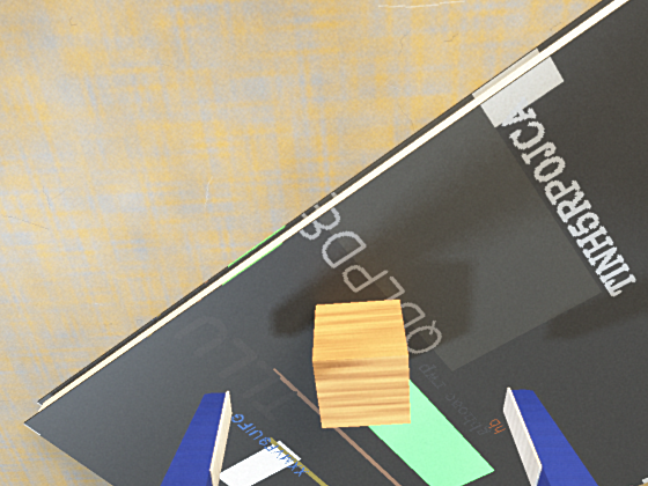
**What is the distance between the camera and the block near (361, 365) (cm)? A rough figure will do.**
14 cm.

**How far does the camera sit from the book near (487, 286) (cm)? A rough figure will do.**
15 cm.

**Please tell me the depth of point (70, 260) as seen from the camera. (in cm) A rough figure will do.**
17 cm.

